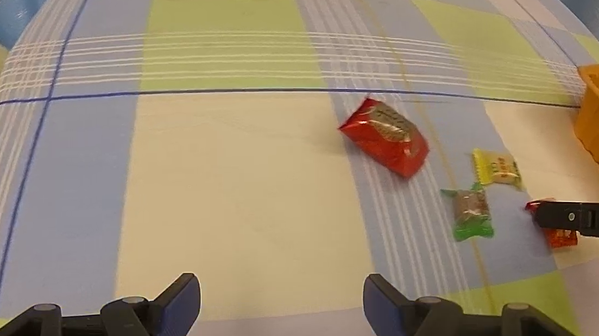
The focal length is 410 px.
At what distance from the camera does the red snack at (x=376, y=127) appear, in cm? 25.7 centimetres
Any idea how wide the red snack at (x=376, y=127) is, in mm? 34 millimetres
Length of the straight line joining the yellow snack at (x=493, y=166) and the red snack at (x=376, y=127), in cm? 10.4 centimetres
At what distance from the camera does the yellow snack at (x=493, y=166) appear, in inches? 10.9 inches
